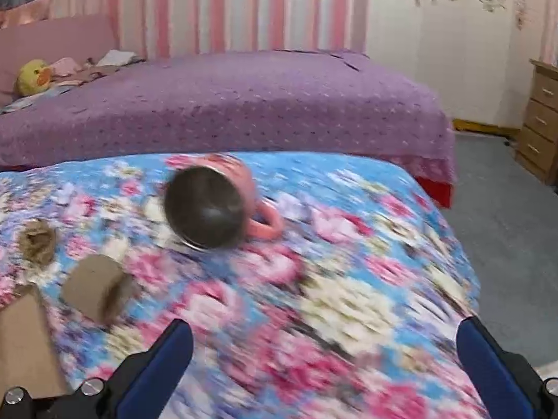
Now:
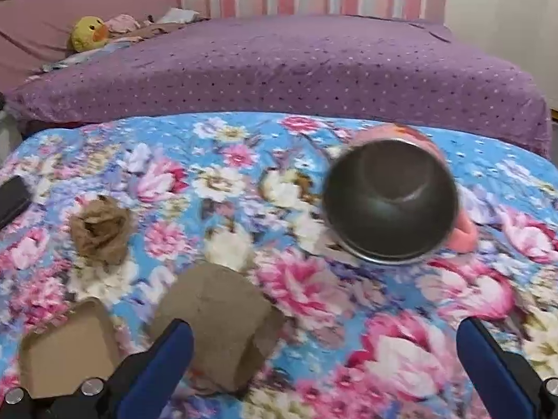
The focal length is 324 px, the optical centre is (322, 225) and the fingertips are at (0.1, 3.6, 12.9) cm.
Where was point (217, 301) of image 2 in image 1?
[90, 272]
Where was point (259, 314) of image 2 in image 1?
[113, 278]
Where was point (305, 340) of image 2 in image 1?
[147, 297]
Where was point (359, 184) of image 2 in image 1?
[181, 199]
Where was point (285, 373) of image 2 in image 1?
[133, 316]
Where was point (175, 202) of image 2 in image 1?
[87, 223]
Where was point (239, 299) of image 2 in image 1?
[105, 270]
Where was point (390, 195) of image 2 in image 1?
[200, 205]
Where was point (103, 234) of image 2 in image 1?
[39, 242]
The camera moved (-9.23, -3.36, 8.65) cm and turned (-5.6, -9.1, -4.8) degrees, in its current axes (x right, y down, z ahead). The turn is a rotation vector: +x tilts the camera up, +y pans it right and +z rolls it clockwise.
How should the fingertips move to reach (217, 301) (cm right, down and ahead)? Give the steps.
Match in image 1: (90, 272)
Lens distortion: significant, but it mostly cancels in the depth
Corrected for the turn = (90, 272) rotated by (5.6, 9.1, 4.8) degrees = (160, 222)
Parallax in y = 222 - 301 = -79 px
Pixels from centre = 222 - 225 = -3 px
Depth = (focal length * move down - pixels from centre * move ahead) / parallax = (324 * (-3.36) - (-3) * 8.65) / (-79) = (-1088.64 - (-25.95)) / (-79) = -1062.69 / (-79) = 13.5 cm
Right of the camera ≈ -4.6 cm
Down from the camera ≈ 3.3 cm
Offset = (right, down, depth) - fingertips = (-4.6, 3.3, 13.5) - (0.1, 3.6, 12.9) = (-4.7, -0.3, 0.6) cm
Between the fingers? maybe
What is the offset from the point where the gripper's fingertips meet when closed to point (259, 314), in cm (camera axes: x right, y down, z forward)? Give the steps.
Match in image 1: (113, 278)
Lens distortion: significant, but it mostly cancels in the depth
Corrected for the turn = (113, 278) rotated by (5.6, 9.1, 4.8) degrees = (179, 229)
Parallax in y = 229 - 314 = -85 px
Pixels from centre = 229 - 225 = 4 px
Depth = (focal length * move down - pixels from centre * move ahead) / parallax = (324 * (-3.36) - 4 * 8.65) / (-85) = (-1088.64 - 34.6) / (-85) = -1123.24 / (-85) = 13.2 cm
Right of the camera ≈ -2.7 cm
Down from the camera ≈ 3.8 cm
Offset = (right, down, depth) - fingertips = (-2.7, 3.8, 13.2) - (0.1, 3.6, 12.9) = (-2.8, 0.2, 0.3) cm
Between the fingers? maybe
